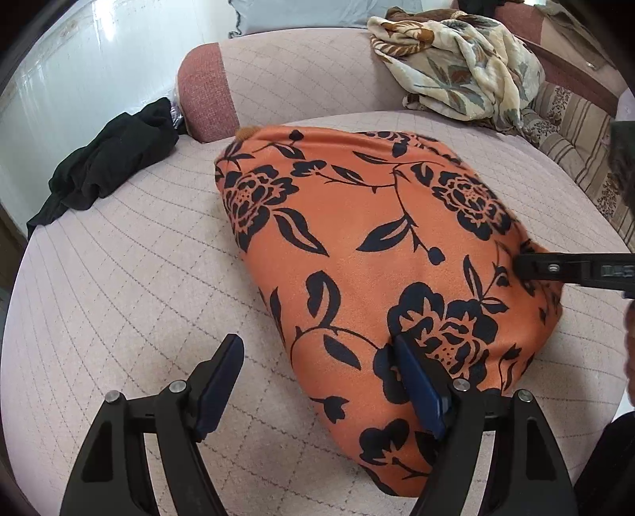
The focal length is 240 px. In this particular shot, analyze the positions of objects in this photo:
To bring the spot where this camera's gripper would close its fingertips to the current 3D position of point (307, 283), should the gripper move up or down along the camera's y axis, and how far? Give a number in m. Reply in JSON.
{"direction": "up", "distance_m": 0.029}

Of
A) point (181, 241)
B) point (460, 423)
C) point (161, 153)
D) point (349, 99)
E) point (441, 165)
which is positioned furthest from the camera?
point (349, 99)

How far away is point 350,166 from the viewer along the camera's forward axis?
16.4 centimetres

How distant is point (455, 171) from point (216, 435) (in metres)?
0.249

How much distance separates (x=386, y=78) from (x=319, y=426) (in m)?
0.583

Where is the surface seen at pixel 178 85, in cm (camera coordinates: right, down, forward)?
(-27.5, -37.3, 32.0)

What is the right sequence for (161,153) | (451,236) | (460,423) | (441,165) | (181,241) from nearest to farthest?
1. (460,423)
2. (451,236)
3. (441,165)
4. (181,241)
5. (161,153)

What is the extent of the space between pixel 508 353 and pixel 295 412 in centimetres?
12.8

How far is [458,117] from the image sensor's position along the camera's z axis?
0.356m

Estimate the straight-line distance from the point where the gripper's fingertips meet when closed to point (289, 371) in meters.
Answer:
0.033

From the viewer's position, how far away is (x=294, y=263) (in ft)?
0.412

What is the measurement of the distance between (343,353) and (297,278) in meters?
0.043

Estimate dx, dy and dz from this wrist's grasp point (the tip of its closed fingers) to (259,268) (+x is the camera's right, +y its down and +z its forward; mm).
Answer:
(-32, -36, 5)

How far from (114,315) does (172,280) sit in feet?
0.228

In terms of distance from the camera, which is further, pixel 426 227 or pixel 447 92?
pixel 447 92

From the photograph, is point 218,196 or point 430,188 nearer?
point 430,188

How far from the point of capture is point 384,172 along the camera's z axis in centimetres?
16.1

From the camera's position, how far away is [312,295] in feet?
0.382

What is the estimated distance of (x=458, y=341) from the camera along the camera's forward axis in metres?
0.105

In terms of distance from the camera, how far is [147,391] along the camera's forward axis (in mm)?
127

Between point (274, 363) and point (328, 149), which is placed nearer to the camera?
point (274, 363)

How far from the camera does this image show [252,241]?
14.2 cm

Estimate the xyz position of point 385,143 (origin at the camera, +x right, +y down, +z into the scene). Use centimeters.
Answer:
(5.7, -10.7, 17.7)

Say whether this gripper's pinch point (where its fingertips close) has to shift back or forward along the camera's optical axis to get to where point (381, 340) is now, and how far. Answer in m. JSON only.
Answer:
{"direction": "back", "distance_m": 0.025}

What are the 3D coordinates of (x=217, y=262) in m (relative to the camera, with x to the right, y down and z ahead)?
(-0.082, -0.007, 0.191)

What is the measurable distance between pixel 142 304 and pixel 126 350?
43mm

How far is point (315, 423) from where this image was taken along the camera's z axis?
12.2cm
